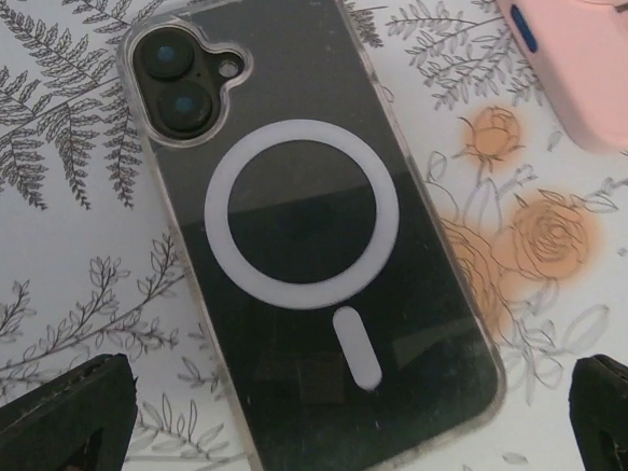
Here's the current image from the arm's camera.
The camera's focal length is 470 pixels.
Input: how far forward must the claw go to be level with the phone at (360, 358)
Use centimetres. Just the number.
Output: 2.9
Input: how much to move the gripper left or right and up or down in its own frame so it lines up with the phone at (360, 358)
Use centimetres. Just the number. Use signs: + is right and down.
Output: [0.2, 2.0]
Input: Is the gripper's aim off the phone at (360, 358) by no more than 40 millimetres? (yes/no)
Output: Yes
